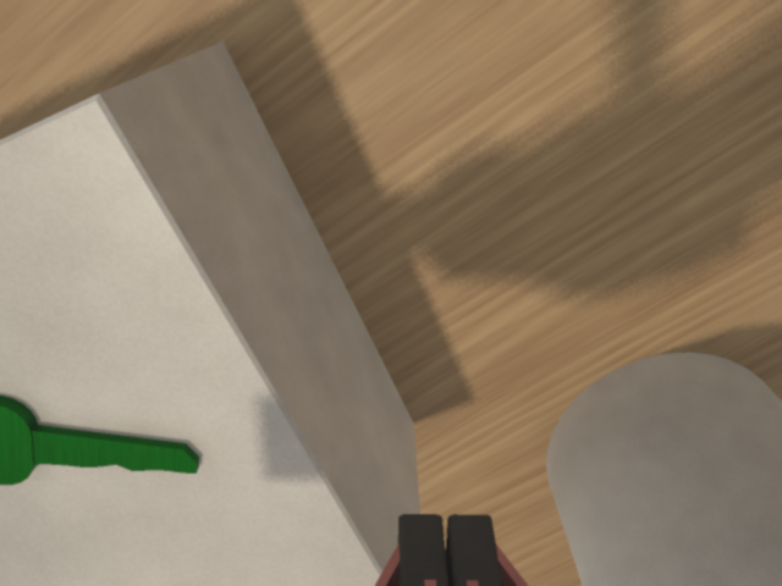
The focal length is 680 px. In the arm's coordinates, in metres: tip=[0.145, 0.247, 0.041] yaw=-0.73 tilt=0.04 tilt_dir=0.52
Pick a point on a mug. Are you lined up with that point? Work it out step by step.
Mug: at (672, 475)
Spot straight below the gripper: (417, 286)
Gap right in the image ≈ 0.073 m
Gap up in the image ≈ -0.033 m
Image right, in the arm's axes = (cos(yaw), sin(yaw)) = (cos(-0.73), sin(-0.73)) = (0.745, -0.667)
Image up, in the arm's axes = (-sin(yaw), cos(yaw)) = (0.667, 0.745)
Move = gap right × image right + gap up × image up = 0.073 × (0.745, -0.667) + (-0.033) × (0.667, 0.745) = (0.032, -0.073) m
Target = tip + move = (0.145, 0.247) + (0.032, -0.073) = (0.177, 0.174) m
Length of the move = √(0.032² + (-0.073)²) = 0.080 m
Lined up (within 0.02 m)? 0.080 ≥ 0.02, so no
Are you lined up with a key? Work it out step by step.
Key: at (80, 448)
Spot straight below the gripper: (417, 286)
Gap right in the image ≈ -0.073 m
Gap up in the image ≈ 0.010 m, ignoring height (the point only appears below the landing spot because of the viewpoint)
Image right, in the arm's axes = (cos(yaw), sin(yaw)) = (cos(-0.73), sin(-0.73)) = (0.745, -0.667)
Image up, in the arm's axes = (-sin(yaw), cos(yaw)) = (0.667, 0.745)
Move = gap right × image right + gap up × image up = -0.073 × (0.745, -0.667) + 0.010 × (0.667, 0.745) = (-0.048, 0.056) m
Target = tip + move = (0.145, 0.247) + (-0.048, 0.056) = (0.097, 0.303) m
Length of the move = √((-0.048)² + 0.056²) = 0.074 m
Lined up (within 0.02 m)? 0.074 ≥ 0.02, so no
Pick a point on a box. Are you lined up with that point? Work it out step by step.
Box: at (191, 346)
Spot straight below the gripper: (417, 286)
Gap right in the image ≈ -0.049 m
Gap up in the image ≈ 0.032 m, ignoring height (the point only appears below the landing spot because of the viewpoint)
Image right, in the arm's axes = (cos(yaw), sin(yaw)) = (cos(-0.73), sin(-0.73)) = (0.745, -0.667)
Image up, in the arm's axes = (-sin(yaw), cos(yaw)) = (0.667, 0.745)
Move = gap right × image right + gap up × image up = -0.049 × (0.745, -0.667) + 0.032 × (0.667, 0.745) = (-0.015, 0.057) m
Target = tip + move = (0.145, 0.247) + (-0.015, 0.057) = (0.130, 0.304) m
Length of the move = √((-0.015)² + 0.057²) = 0.059 m
Lined up (within 0.02 m)? 0.059 ≥ 0.02, so no
